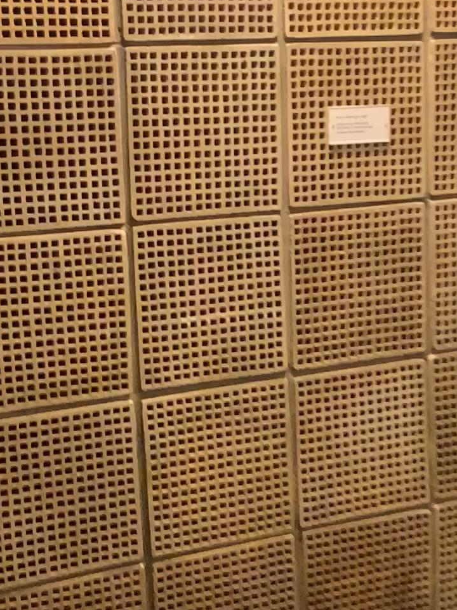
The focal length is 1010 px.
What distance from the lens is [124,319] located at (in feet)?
4.79

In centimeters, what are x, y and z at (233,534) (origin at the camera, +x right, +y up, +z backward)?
(1, -35, -158)

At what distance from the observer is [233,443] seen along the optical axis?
156cm

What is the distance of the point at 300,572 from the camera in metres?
1.64

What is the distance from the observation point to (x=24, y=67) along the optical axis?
4.43ft

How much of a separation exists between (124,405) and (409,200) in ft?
1.85

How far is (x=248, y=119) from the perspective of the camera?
4.92 feet

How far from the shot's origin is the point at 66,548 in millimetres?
1467

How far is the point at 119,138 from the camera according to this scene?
142 centimetres

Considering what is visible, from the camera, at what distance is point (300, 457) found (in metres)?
1.62

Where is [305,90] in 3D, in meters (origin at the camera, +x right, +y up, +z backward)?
(0.12, 0.32, -1.53)

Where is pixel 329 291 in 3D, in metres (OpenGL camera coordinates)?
(0.16, 0.02, -1.60)

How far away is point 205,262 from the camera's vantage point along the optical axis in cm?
150
